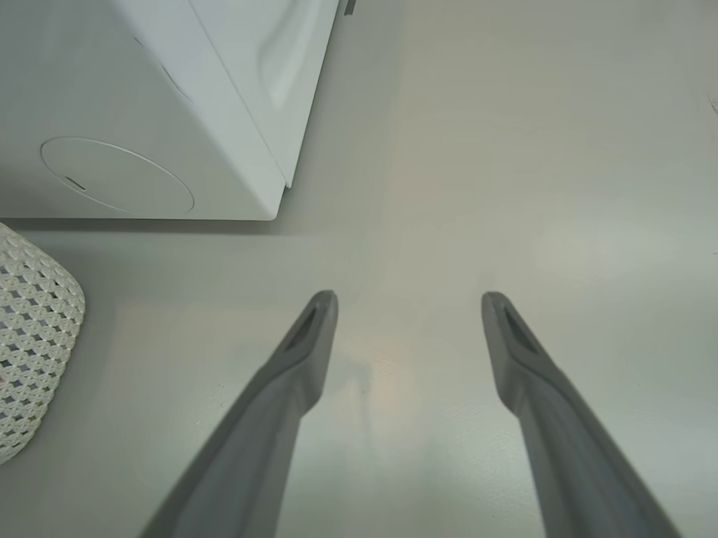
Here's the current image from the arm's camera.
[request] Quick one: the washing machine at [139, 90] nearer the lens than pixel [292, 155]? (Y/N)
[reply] Y
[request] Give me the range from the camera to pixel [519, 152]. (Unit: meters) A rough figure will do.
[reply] approx. 0.39 m
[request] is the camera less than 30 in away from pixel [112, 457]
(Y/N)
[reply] Y
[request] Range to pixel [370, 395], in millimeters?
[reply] approx. 289 mm
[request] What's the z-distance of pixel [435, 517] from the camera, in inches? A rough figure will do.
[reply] approx. 9 in
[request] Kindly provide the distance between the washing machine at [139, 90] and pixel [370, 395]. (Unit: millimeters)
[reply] approx. 253 mm
